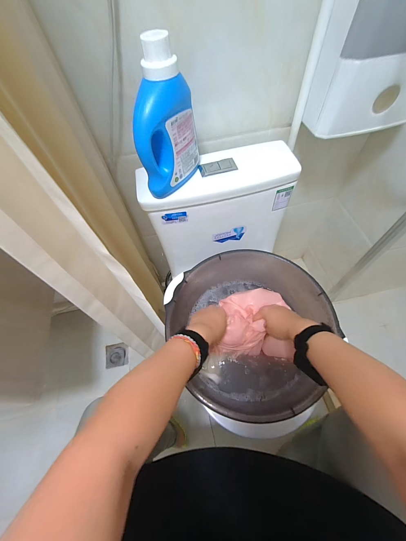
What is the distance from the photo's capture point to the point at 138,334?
62.2 cm

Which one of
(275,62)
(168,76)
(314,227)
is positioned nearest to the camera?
(168,76)

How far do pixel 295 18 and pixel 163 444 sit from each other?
106.1 cm

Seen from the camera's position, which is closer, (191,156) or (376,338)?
(191,156)

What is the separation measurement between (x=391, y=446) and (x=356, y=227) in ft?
2.549

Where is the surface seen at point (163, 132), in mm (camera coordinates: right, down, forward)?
(-67, -235, 389)

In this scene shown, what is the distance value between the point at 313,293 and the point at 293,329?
15.4 cm

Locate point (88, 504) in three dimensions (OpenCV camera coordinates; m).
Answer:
(-0.086, 0.176, 0.172)

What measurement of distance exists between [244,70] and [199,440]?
3.639 ft

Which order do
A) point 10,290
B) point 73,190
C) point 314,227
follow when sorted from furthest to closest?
point 314,227 > point 10,290 > point 73,190

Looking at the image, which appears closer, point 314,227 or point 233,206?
point 233,206

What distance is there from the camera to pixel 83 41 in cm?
39.0

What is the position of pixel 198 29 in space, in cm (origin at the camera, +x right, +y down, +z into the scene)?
(-0.9, -44.4, 42.1)

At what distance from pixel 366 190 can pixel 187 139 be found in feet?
2.141

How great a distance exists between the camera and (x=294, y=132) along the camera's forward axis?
0.574 m

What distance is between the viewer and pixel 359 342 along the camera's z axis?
1.065 m

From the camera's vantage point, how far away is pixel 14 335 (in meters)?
0.728

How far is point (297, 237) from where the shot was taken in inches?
43.18

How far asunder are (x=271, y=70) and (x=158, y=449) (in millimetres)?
992

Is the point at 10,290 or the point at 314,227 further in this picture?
the point at 314,227

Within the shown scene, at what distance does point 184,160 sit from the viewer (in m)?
0.459

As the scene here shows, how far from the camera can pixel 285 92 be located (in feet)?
1.752

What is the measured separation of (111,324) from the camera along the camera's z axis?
1.944 ft
